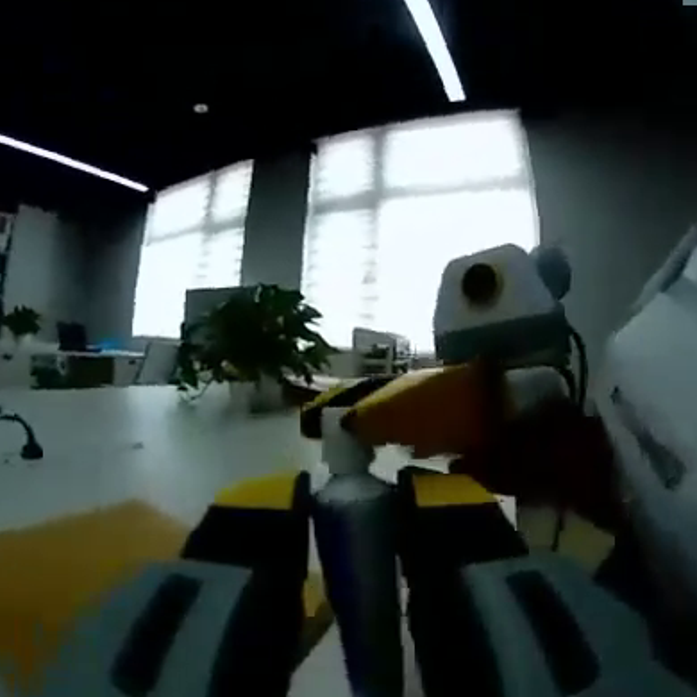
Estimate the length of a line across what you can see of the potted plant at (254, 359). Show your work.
True size ≈ 33.2 cm
Edge pixels: (219, 306), (280, 398)
Apparent size = sqrt((280 - 219)^2 + (398 - 306)^2) = 110 px
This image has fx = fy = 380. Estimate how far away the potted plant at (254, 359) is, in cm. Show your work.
Distance = focal length * true size / apparent size = 380 * 33.2 / 110 = 114.7 cm
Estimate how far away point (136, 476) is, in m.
0.429
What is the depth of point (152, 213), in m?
4.404
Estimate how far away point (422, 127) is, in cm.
288.2
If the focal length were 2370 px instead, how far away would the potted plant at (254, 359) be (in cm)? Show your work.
Distance = focal length * true size / apparent size = 2370 * 33.2 / 110 = 715.3 cm
